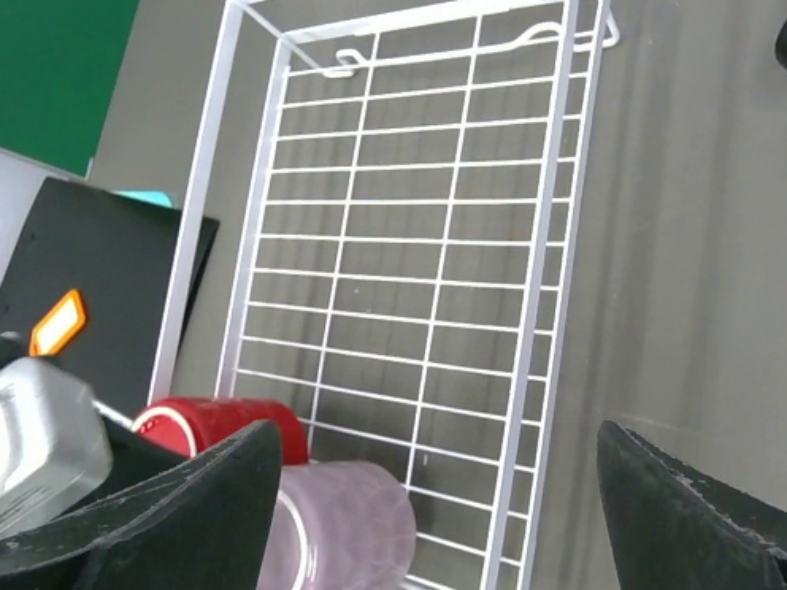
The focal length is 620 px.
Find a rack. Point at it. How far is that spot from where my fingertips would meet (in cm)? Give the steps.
Where the fingertips would meet: at (438, 434), depth ≈ 14.9 cm
Rack: at (402, 284), depth ≈ 46.3 cm
Ahead = object depth − fingertip depth = 46.3 − 14.9 = 31.4 cm
Right of the fingertips ≈ -3.4 cm
Down from the fingertips ≈ -6.8 cm
Distance = √(ahead² + right² + down²) = √(31.4² + (-3.4)² + (-6.8)²) = 32.3 cm
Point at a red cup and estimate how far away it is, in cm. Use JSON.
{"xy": [184, 424], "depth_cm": 36.3}
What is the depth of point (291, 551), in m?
0.312
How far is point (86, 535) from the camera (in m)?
0.080
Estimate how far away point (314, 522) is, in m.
0.317
